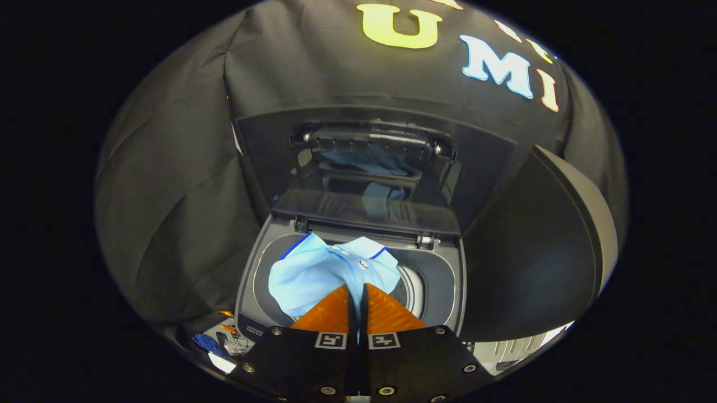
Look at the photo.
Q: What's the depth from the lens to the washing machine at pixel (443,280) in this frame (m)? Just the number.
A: 0.286
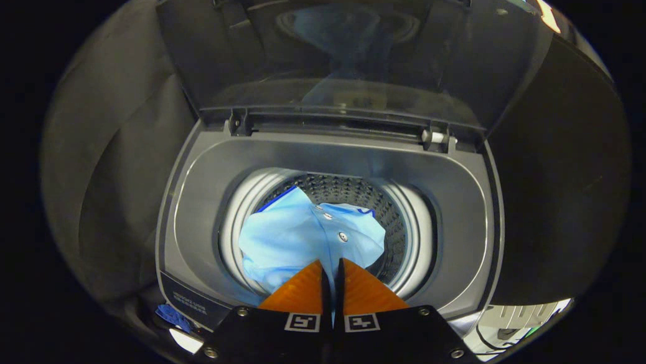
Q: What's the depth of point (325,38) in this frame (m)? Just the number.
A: 0.121
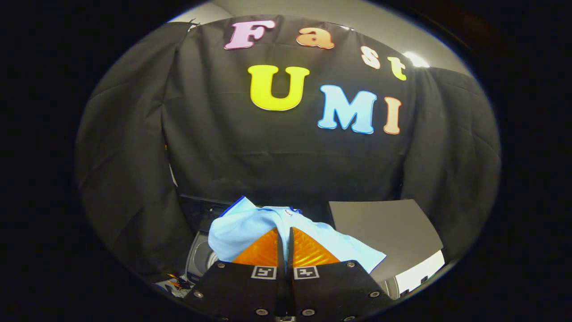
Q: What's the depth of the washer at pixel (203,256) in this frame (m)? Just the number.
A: 0.381
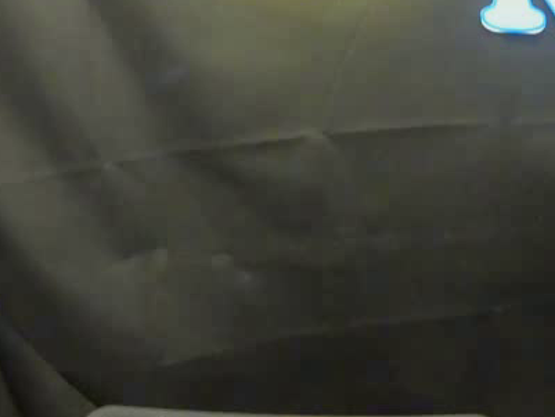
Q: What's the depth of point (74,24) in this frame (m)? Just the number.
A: 0.559
